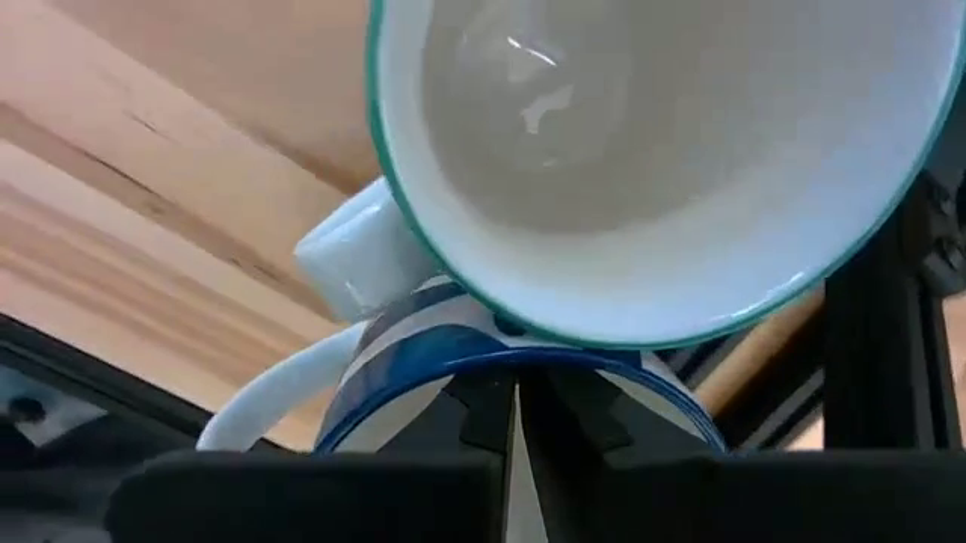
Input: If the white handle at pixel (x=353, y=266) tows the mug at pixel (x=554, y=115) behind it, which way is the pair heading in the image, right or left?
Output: left
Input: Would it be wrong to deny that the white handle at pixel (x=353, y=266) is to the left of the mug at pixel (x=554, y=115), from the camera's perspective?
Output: yes
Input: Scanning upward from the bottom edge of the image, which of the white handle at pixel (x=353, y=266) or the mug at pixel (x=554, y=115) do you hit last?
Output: the mug
